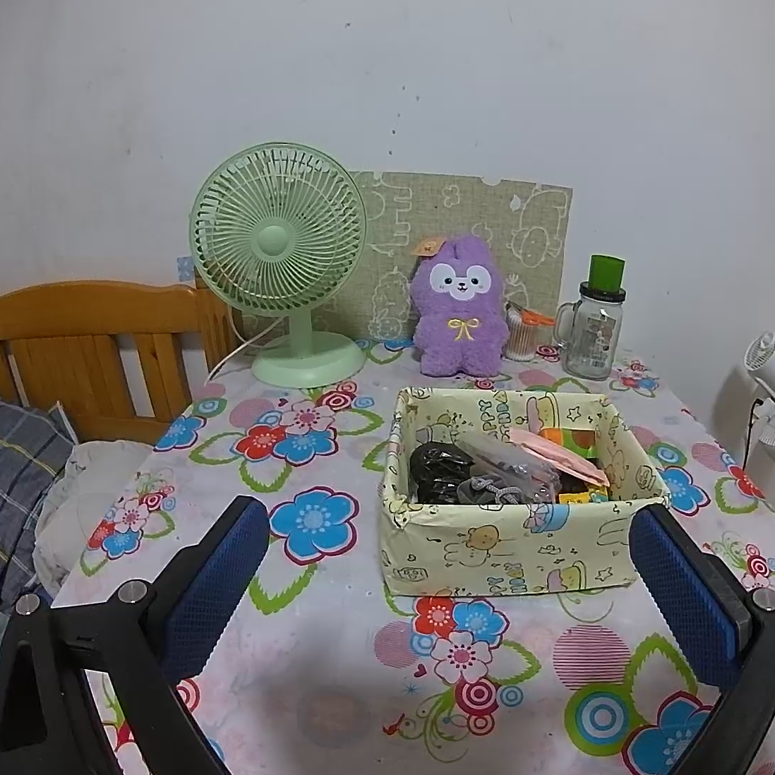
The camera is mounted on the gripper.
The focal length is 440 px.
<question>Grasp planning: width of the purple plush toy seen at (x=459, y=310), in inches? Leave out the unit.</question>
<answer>5.1</answer>
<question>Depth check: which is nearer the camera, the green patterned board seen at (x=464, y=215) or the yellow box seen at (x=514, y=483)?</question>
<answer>yellow box</answer>
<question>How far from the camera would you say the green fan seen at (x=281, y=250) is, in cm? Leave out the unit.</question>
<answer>44.9</answer>
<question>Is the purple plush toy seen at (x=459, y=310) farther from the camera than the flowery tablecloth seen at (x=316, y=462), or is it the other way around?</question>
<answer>purple plush toy</answer>
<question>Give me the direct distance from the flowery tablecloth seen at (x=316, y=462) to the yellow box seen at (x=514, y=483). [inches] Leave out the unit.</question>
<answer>8.8</answer>
